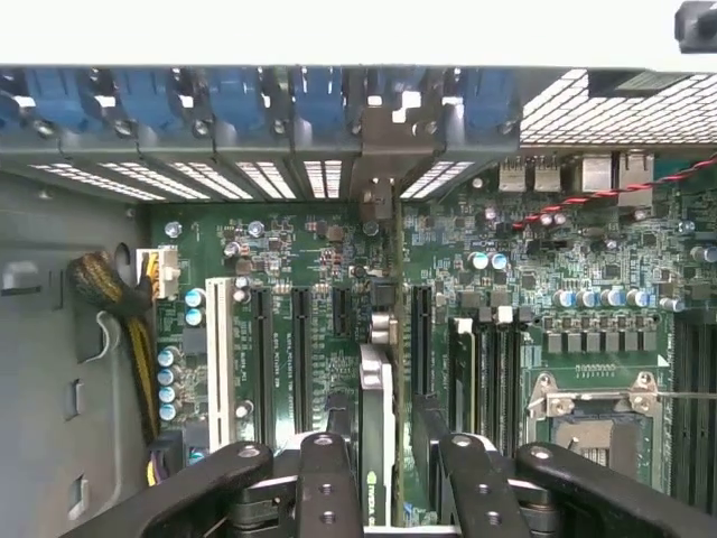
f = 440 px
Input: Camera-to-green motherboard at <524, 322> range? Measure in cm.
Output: 21.4
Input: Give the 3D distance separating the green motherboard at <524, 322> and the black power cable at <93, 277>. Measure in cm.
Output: 18.6
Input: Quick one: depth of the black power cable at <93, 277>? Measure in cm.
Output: 15.4
